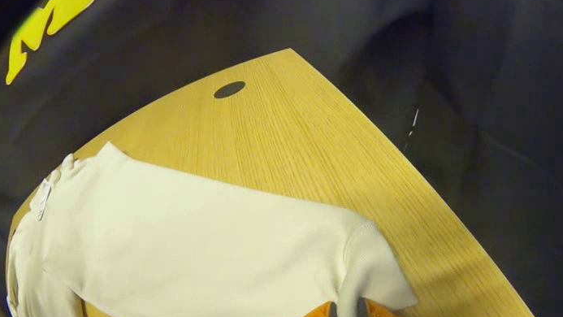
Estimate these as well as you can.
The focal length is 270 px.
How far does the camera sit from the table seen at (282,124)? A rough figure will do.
Roughly 29 centimetres.
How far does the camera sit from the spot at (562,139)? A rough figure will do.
Roughly 24 centimetres.
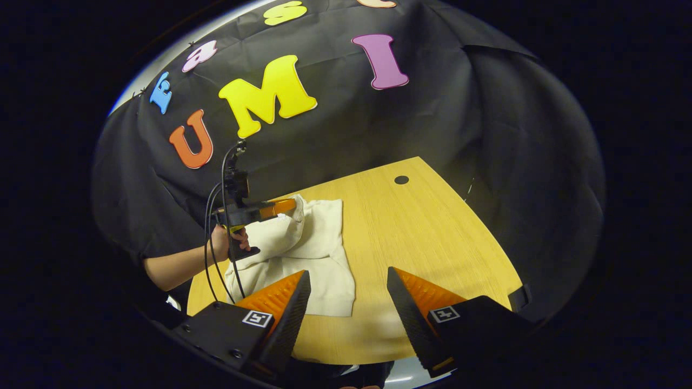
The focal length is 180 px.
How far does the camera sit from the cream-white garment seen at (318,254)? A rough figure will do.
Roughly 45 centimetres.
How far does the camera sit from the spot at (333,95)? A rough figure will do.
Roughly 53 centimetres.
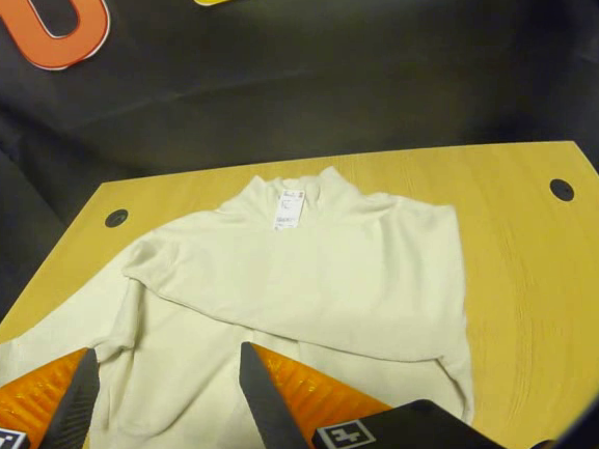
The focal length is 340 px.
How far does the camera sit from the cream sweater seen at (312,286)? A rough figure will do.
Roughly 41 centimetres.
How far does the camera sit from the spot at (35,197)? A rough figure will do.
Roughly 75 centimetres.
